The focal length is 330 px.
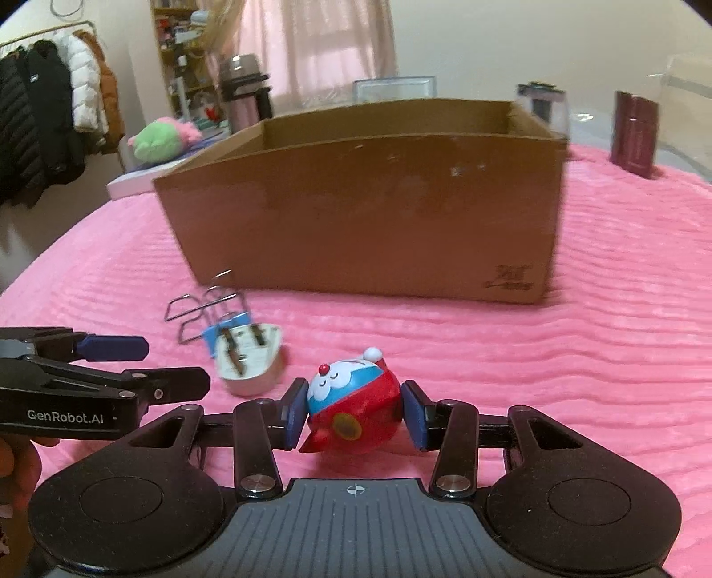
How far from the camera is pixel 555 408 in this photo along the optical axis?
0.164 meters

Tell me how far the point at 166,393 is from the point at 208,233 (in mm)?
174

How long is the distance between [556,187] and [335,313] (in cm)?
18.6

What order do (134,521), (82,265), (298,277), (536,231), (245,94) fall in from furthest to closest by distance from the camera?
(245,94) → (82,265) → (298,277) → (536,231) → (134,521)

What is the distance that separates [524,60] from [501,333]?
1361 millimetres

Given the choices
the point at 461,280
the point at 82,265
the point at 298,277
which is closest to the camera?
the point at 461,280

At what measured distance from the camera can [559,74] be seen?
2.993ft

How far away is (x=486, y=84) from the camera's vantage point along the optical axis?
3.446 ft

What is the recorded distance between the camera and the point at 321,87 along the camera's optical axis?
6.029 feet

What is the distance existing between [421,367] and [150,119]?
2.122 metres

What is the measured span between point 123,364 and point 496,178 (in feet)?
1.082

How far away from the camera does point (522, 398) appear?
0.580 ft

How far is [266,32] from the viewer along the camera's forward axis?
5.300ft

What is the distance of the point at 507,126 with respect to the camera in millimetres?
318

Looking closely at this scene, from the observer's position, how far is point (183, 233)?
0.938 feet

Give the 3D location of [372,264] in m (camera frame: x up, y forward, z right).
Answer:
(0.032, 0.252, 0.013)

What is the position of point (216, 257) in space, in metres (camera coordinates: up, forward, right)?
(0.047, 0.294, -0.129)

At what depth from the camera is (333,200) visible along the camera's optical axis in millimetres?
223

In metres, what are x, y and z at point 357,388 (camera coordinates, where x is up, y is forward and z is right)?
(-0.030, 0.119, 0.001)

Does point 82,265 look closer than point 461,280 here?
No

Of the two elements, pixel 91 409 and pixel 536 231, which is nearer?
pixel 91 409

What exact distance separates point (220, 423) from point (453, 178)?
0.182m
